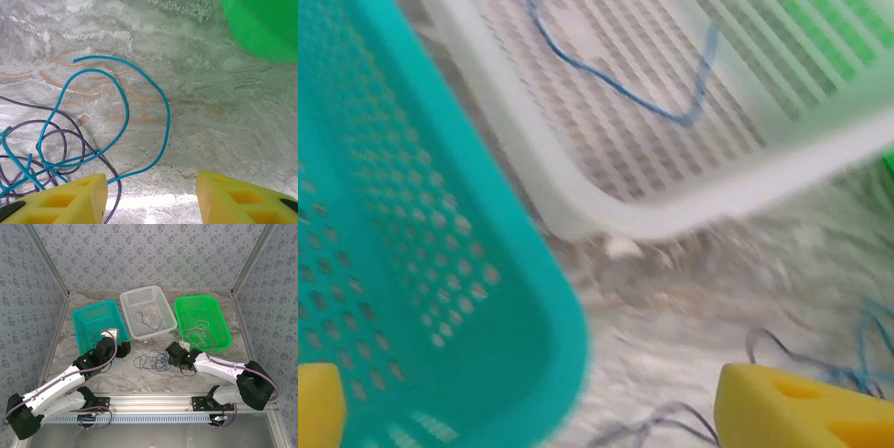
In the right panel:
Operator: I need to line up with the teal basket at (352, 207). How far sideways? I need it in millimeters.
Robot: left: 90 mm
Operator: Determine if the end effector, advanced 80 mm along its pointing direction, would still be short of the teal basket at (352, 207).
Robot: yes
